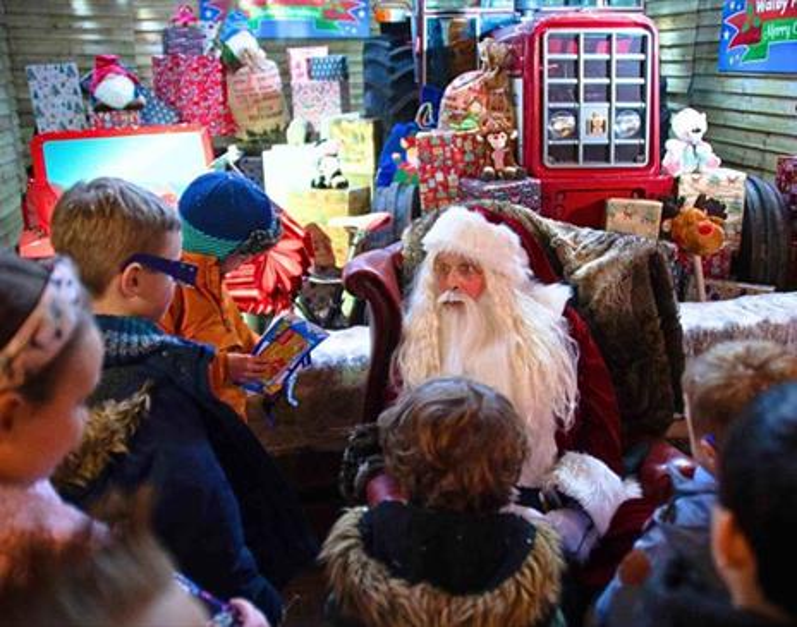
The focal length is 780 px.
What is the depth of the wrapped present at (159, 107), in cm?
572.3
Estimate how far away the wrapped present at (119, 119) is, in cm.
529.3
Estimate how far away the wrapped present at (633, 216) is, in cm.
347.1
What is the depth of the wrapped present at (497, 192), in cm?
344.5
